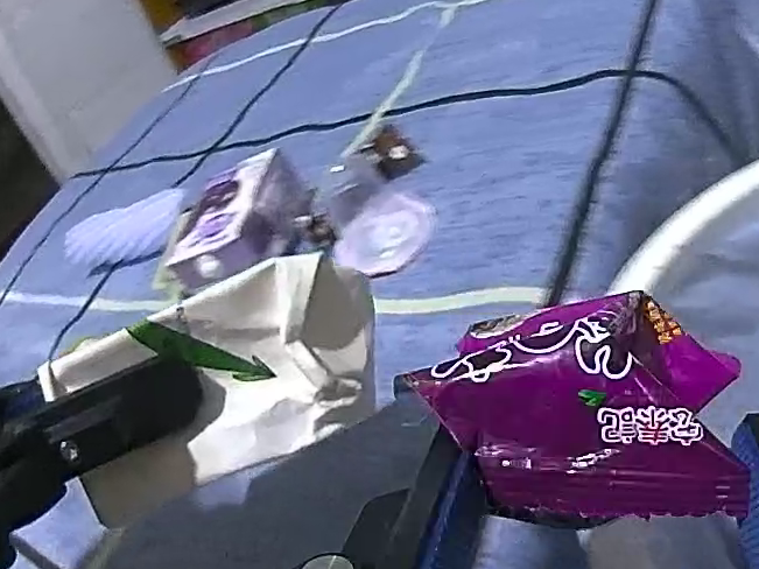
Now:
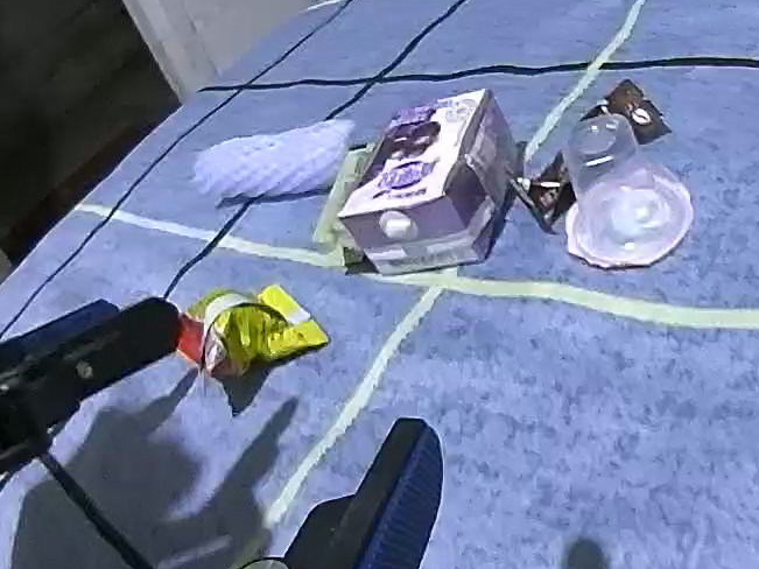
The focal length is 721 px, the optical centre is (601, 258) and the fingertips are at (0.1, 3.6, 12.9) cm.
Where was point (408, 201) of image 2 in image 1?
[214, 245]
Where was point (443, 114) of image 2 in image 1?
[244, 173]
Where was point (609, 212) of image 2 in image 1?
[370, 233]
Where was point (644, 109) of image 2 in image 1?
[400, 146]
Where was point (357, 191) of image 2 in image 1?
[180, 244]
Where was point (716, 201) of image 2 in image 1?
[451, 212]
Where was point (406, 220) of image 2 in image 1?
[214, 262]
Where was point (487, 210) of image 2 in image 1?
[278, 245]
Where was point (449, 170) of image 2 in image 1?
[243, 217]
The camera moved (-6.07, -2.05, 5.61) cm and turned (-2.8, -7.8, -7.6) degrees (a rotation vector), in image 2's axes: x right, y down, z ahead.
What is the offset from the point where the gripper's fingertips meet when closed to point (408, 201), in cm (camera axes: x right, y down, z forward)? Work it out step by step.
In image 1: (214, 245)
Lens distortion: too large to triangulate
Depth by eye ~ 25.9 cm
Right of the camera ~ -7.1 cm
Down from the camera ~ -2.1 cm
From the fingertips = (right, down, depth) - fingertips = (-7.1, -2.1, 25.9) - (0.1, 3.6, 12.9) = (-7.2, -5.7, 13.0) cm
Between the fingers? no
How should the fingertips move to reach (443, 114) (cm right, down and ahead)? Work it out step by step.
In image 1: (244, 173)
Lens distortion: too large to triangulate
Depth by eye ~ 29.5 cm
Right of the camera ~ -6.7 cm
Down from the camera ~ -6.1 cm
From the fingertips = (right, down, depth) - fingertips = (-6.7, -6.1, 29.5) - (0.1, 3.6, 12.9) = (-6.8, -9.7, 16.6) cm
Between the fingers? no
